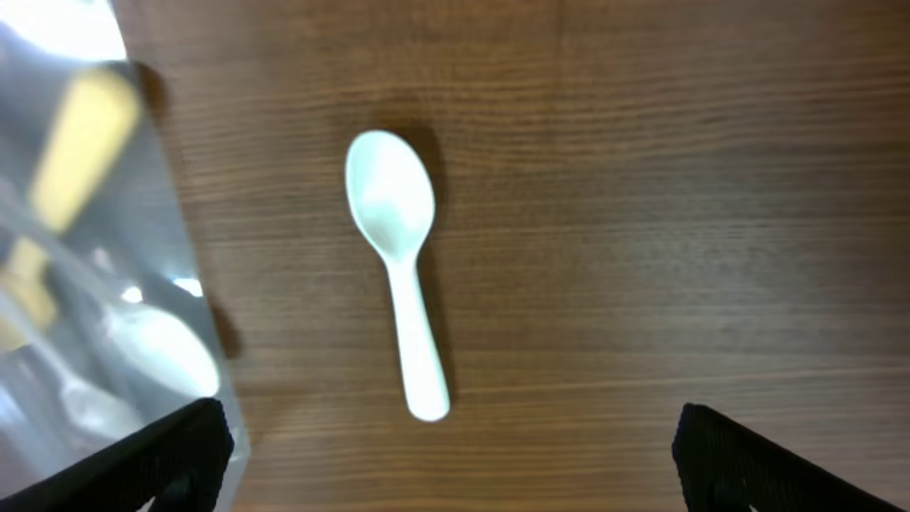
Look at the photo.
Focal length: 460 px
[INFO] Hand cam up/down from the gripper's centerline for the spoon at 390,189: up
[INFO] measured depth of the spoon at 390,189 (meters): 0.174
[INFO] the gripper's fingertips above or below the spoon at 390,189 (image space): below
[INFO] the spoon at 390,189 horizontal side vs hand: left
